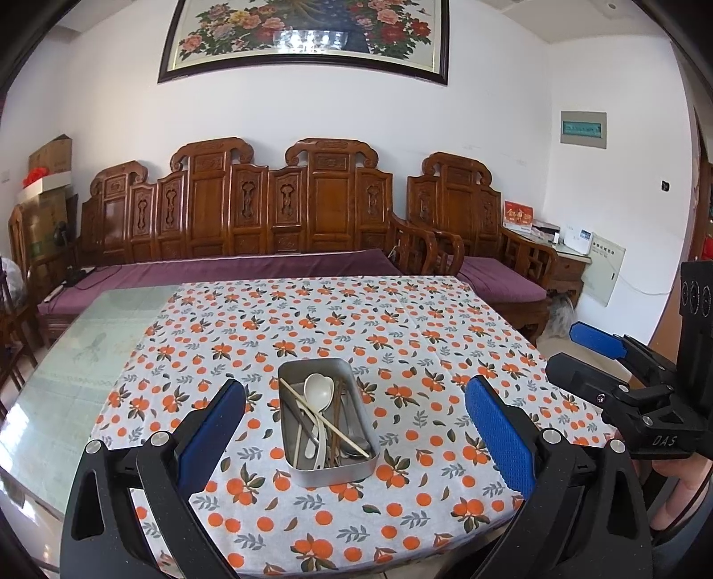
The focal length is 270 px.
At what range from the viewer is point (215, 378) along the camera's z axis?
45.9 cm

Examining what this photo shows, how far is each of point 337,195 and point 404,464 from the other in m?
1.400

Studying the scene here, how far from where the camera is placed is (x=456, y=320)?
719mm

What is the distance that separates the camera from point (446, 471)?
0.328 m

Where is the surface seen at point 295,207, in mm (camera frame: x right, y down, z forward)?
(-335, -524, 1420)

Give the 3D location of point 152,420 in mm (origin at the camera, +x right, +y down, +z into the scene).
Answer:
(-348, 201, 339)

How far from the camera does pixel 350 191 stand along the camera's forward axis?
1455 mm

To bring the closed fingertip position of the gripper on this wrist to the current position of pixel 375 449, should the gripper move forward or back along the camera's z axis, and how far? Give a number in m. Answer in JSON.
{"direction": "forward", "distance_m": 0.206}

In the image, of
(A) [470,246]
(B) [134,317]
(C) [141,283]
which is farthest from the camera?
(A) [470,246]

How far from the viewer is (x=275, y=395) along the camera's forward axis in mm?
444

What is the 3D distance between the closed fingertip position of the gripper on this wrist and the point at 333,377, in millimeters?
369

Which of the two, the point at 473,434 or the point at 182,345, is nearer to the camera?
the point at 473,434

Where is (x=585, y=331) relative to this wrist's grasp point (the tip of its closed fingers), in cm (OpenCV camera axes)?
(20.2, -1.0, 4.6)

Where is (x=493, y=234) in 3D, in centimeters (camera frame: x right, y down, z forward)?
(94.1, -46.7, 166.3)

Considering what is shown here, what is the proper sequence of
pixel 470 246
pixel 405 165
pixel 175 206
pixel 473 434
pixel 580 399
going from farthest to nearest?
pixel 470 246 → pixel 405 165 → pixel 175 206 → pixel 580 399 → pixel 473 434

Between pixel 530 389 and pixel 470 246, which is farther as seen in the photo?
pixel 470 246

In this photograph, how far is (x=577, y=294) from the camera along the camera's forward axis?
1494 millimetres

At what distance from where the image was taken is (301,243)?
147.1cm

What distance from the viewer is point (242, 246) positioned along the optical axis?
141.1cm

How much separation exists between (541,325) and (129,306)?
74.86 inches

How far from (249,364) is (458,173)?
5.381 feet

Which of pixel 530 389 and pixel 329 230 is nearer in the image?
pixel 530 389

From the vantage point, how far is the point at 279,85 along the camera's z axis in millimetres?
1152

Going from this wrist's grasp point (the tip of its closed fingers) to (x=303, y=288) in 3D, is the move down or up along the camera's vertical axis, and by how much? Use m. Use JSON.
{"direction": "up", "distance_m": 0.079}

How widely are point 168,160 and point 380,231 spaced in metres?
1.392

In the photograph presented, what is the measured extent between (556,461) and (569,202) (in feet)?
7.481

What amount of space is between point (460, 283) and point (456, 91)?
138.8 centimetres
